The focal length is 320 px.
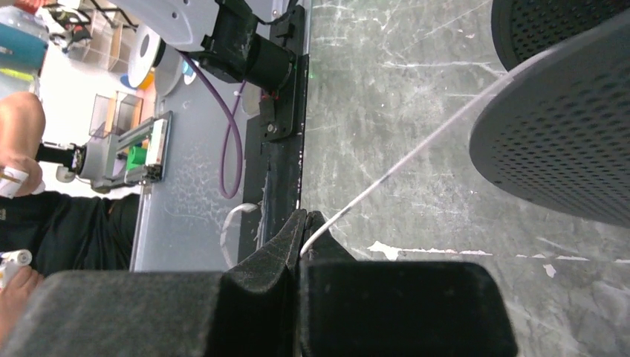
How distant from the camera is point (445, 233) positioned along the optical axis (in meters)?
0.277

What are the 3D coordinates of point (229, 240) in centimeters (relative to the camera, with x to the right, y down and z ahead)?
(-13.8, 9.7, 49.0)

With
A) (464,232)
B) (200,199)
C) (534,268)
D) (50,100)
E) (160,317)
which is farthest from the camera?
(50,100)

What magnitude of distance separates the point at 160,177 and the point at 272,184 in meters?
0.407

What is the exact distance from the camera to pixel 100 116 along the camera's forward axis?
2189mm

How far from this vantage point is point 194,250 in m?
0.561

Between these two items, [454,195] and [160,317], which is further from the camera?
[454,195]

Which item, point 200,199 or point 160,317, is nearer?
point 160,317

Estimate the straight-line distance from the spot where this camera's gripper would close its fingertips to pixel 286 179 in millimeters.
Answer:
282

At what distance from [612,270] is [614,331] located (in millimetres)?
36

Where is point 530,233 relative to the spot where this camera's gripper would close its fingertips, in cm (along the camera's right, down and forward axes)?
(16.0, 2.3, 8.5)

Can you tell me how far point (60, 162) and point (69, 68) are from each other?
179.8 cm

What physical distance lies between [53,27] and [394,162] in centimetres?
267.3

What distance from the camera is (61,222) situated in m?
0.947

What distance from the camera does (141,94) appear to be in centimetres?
233.0

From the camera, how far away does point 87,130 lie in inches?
86.62

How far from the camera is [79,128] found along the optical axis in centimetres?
217.9

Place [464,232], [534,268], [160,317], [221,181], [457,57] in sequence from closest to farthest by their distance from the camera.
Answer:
[160,317] → [534,268] → [464,232] → [457,57] → [221,181]

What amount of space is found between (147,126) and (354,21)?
604mm

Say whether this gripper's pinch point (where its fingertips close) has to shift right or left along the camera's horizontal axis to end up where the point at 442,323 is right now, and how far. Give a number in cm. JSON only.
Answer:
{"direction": "right", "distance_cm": 1.7}

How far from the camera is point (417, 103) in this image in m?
0.317

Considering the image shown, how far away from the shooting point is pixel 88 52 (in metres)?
2.219

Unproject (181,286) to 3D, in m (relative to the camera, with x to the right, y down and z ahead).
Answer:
(-0.014, 0.011, 0.032)

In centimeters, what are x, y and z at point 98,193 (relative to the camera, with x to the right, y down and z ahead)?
(-69.7, 5.0, 100.2)

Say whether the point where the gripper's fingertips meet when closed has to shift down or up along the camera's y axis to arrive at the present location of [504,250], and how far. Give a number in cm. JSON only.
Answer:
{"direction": "down", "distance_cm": 3.7}

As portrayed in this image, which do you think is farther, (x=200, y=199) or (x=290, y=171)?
(x=200, y=199)

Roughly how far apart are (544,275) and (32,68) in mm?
2947
